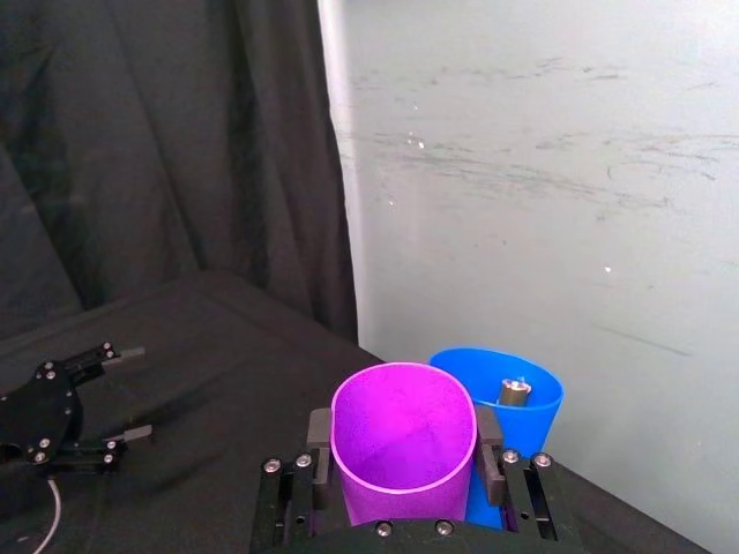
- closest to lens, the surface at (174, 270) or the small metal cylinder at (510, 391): The small metal cylinder at (510, 391).
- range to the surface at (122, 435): 12.8 inches.
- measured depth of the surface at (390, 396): 6.8 inches.
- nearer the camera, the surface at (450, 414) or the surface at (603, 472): The surface at (450, 414).
